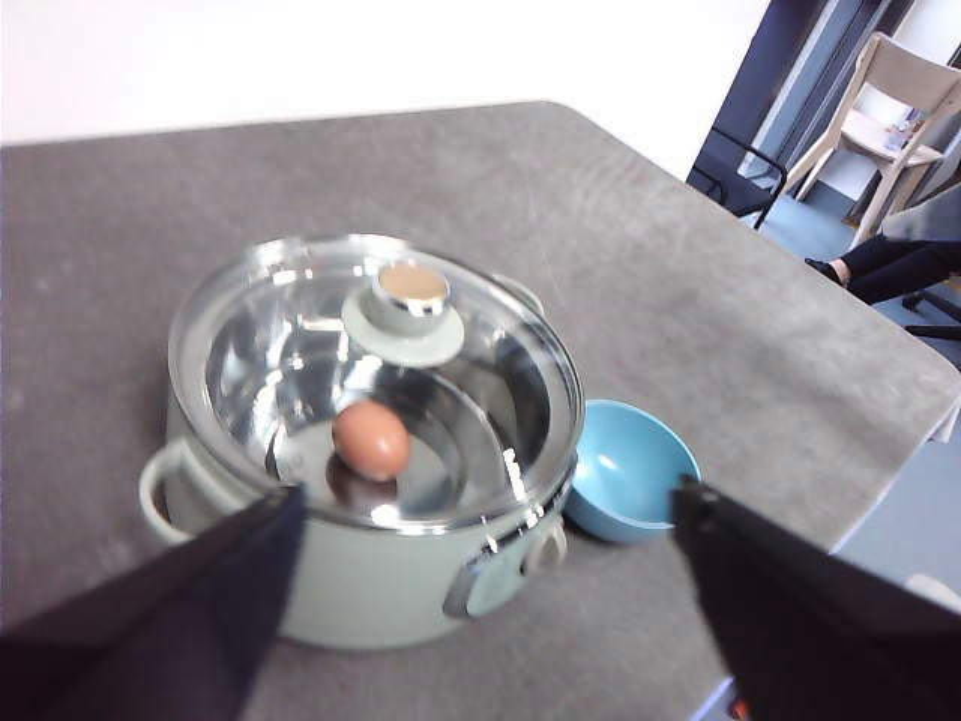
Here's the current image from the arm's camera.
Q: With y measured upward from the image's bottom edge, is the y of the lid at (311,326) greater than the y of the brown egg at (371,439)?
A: yes
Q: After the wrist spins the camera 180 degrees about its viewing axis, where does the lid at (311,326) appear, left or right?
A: right
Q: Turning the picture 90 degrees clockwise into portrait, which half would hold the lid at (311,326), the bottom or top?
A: top
